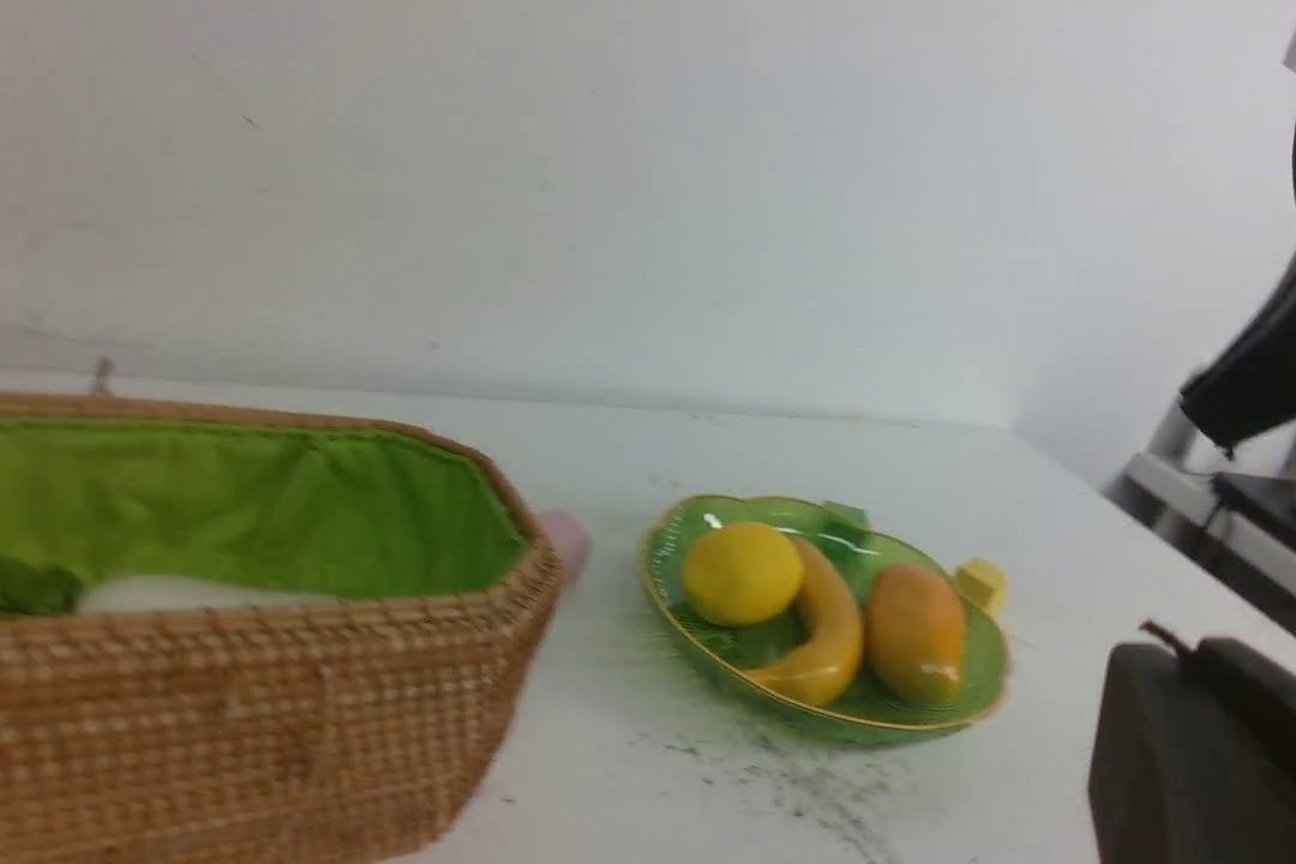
what is distance of the mango at 917,619 to the camera
Report lengths in centimeters. Round it. 63 centimeters.
The mango at 917,619 — how wide is it in reality in centimeters? Round it. 6 centimeters.
